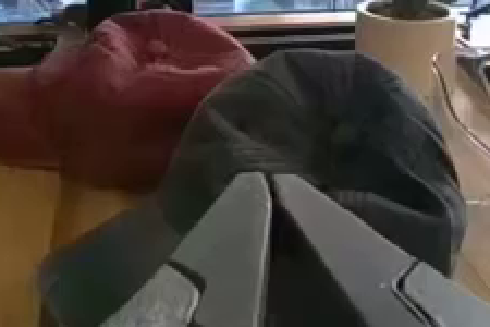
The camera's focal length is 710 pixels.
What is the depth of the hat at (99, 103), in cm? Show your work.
Real span ≈ 11.6 cm
Edges: (78, 44), (131, 189)
Apparent span = √((131 - 78)² + (189 - 44)²) = 154 px
Depth = focal length · real span / apparent span = 710 · 11.6 / 154 = 53.5 cm
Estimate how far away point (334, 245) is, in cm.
7.9
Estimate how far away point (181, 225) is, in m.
0.363
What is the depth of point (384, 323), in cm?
6.2
